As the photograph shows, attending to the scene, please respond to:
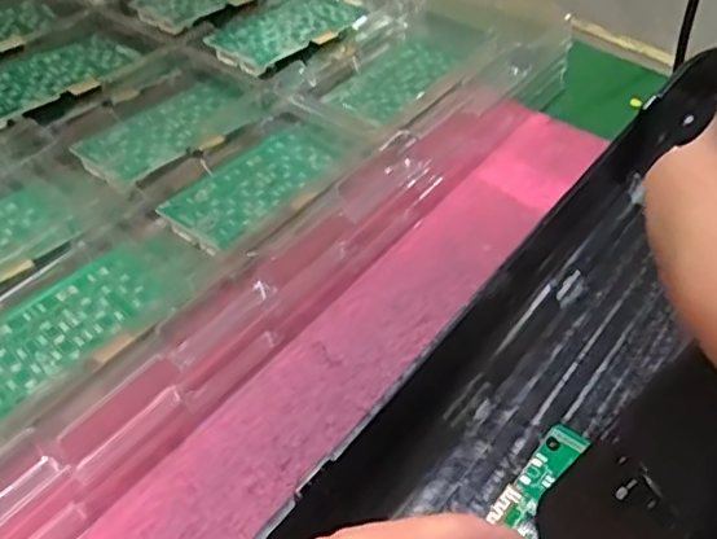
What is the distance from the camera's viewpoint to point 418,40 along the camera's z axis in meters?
0.44

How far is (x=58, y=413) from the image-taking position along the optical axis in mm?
276

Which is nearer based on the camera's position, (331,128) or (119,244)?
(119,244)

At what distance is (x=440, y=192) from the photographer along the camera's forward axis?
379 mm

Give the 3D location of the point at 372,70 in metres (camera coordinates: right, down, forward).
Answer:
(0.008, -0.114, 0.421)

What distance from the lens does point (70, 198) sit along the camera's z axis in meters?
0.35

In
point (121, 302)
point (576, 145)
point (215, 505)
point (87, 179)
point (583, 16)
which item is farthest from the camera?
point (583, 16)

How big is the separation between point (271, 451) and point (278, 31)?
24.8 centimetres

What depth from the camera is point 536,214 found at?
37.2 cm

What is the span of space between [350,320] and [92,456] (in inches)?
4.67

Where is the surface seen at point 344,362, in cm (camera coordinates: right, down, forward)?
(-0.6, 3.9, 31.3)

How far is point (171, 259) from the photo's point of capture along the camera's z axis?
1.058 feet

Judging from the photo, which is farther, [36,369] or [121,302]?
[121,302]

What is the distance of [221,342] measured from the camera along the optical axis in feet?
1.00

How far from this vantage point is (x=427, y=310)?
332 millimetres

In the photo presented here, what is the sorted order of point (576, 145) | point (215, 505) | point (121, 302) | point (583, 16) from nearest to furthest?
point (215, 505), point (121, 302), point (576, 145), point (583, 16)

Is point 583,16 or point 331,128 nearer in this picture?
point 331,128

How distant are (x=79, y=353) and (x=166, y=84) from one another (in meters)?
0.19

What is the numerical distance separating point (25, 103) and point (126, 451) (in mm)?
200

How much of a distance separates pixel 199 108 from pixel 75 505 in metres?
0.22

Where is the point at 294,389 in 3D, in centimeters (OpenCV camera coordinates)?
(-2.6, 4.9, 30.4)

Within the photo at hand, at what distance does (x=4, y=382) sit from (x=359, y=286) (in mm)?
151

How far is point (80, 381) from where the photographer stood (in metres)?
0.28
